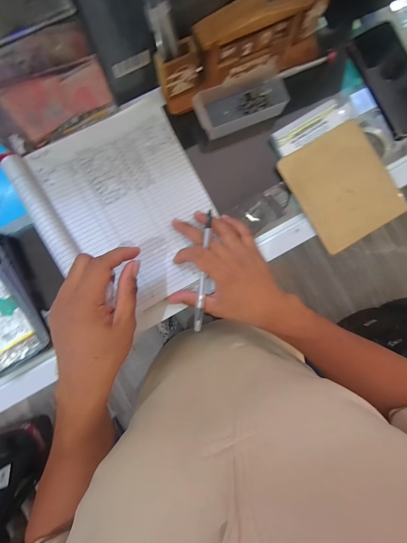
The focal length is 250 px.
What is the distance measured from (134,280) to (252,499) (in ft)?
0.652

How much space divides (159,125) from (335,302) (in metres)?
1.418

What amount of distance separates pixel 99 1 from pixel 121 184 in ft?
0.553

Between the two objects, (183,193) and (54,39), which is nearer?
(54,39)

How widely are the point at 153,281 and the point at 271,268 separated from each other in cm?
107.8

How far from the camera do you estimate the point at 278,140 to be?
35.2 cm

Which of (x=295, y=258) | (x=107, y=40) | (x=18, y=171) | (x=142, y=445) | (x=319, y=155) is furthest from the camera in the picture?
(x=295, y=258)

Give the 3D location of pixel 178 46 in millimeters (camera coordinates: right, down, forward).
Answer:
(-29, -260, 285)

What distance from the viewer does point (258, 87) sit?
35.1 cm

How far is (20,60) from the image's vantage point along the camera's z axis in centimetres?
23.8

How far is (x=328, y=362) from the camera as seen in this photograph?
1.013ft

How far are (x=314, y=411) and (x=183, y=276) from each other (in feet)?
0.685

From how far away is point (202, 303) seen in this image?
1.031ft

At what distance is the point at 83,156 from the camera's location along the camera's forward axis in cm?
32.9

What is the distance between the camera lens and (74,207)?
325mm

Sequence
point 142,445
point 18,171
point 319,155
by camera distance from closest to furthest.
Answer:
1. point 142,445
2. point 18,171
3. point 319,155

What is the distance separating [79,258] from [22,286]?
13.6cm

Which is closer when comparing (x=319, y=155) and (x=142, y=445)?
(x=142, y=445)

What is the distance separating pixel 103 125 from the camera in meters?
0.327

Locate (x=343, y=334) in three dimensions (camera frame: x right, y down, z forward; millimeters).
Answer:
(182, 82, 322)

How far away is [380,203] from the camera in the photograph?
353 millimetres

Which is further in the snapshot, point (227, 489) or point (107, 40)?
point (107, 40)

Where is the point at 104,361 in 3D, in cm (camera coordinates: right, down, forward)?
(-9.3, 8.5, 23.3)
